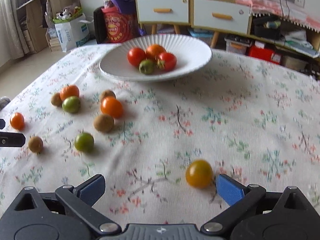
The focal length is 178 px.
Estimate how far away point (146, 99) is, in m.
0.277
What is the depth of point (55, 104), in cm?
28.6
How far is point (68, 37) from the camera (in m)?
1.289
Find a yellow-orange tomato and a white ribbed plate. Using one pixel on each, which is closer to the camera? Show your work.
Yellow-orange tomato: at (198, 173), depth ≈ 17.1 cm
White ribbed plate: at (185, 46), depth ≈ 34.1 cm
Compare the depths: 17.1 < 34.1
Closer to the camera: yellow-orange tomato
